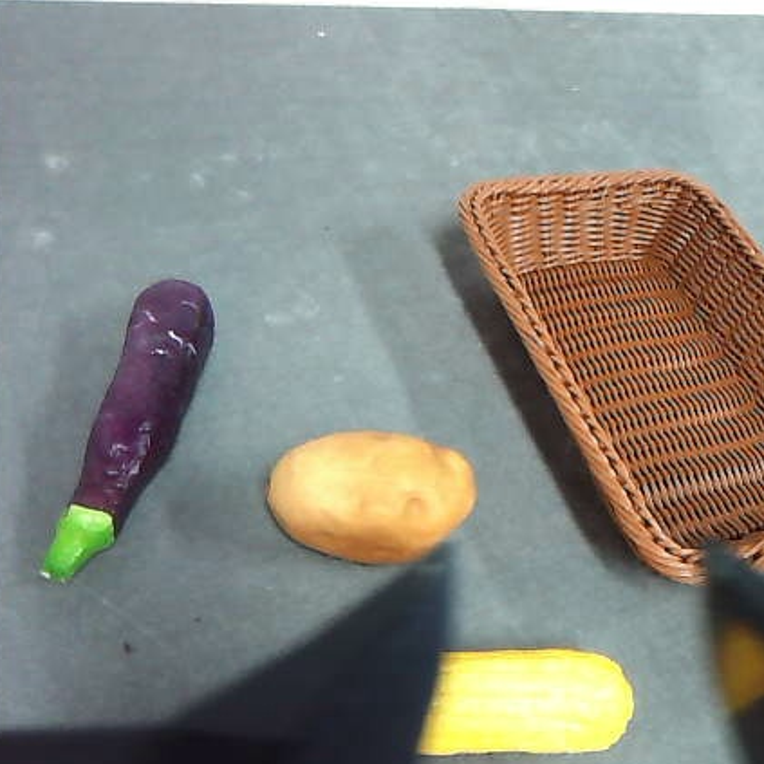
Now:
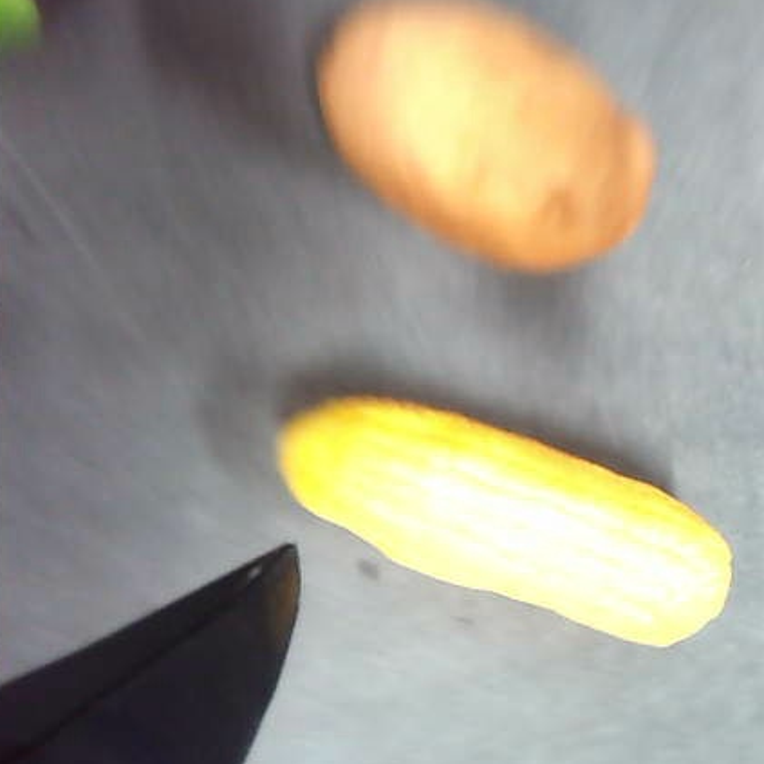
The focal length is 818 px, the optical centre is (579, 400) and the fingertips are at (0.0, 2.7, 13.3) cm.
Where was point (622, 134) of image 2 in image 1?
[440, 455]
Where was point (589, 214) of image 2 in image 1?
[435, 500]
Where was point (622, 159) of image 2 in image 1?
[444, 467]
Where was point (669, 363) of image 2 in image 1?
[550, 583]
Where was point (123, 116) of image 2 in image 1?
[167, 566]
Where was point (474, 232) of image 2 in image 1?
[372, 537]
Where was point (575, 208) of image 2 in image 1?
[425, 501]
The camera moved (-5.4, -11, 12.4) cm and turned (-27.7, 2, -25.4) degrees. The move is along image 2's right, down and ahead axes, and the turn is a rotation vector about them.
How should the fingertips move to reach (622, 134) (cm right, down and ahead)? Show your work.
Match in image 1: (440, 455)
Lens distortion: small
Without the rotation = (440, 455) rotated by (27.7, -2, 25.4) degrees = (477, -32)
Shift in y = -32 − 134 = -166 px
Pixels from centre = -32 − 400 = -432 px
Depth = (focal length × move down − pixels from centre × move ahead) ÷ shift = (818 × (-11) − (-432) × 12.4) ÷ (-166) = (-8998 − (-5356.8)) ÷ (-166) = -3641.2 ÷ (-166) = 21.9 cm
Right of the camera = (x − centre x) × depth ÷ focal length = (622 − 579) × 21.9 ÷ 818 = 1.2 cm
Down from the camera = (y − centre y) × depth ÷ focal length = (134 − 400) × 21.9 ÷ 818 = -7.1 cm
Offset = (right, down, depth) − fingertips = (1.2, -7.1, 21.9) − (0.0, 2.7, 13.3) = (1.2, -9.8, 8.6) cm
Between the fingers? no
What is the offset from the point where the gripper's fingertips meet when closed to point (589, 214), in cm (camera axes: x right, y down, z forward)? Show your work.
Match in image 1: (435, 500)
Lens distortion: small
Without the rotation = (435, 500) rotated by (27.7, -2, 25.4) degrees = (454, 15)
Shift in y = 15 − 214 = -199 px
Pixels from centre = 15 − 400 = -385 px
Depth = (focal length × move down − pixels from centre × move ahead) ÷ shift = (818 × (-11) − (-385) × 12.4) ÷ (-199) = (-8998 − (-4774)) ÷ (-199) = -4224 ÷ (-199) = 21.2 cm
Right of the camera = (x − centre x) × depth ÷ focal length = (589 − 579) × 21.2 ÷ 818 = 0.3 cm
Down from the camera = (y − centre y) × depth ÷ focal length = (214 − 400) × 21.2 ÷ 818 = -4.8 cm
Offset = (right, down, depth) − fingertips = (0.3, -4.8, 21.2) − (0.0, 2.7, 13.3) = (0.3, -7.5, 7.9) cm
Between the fingers? no
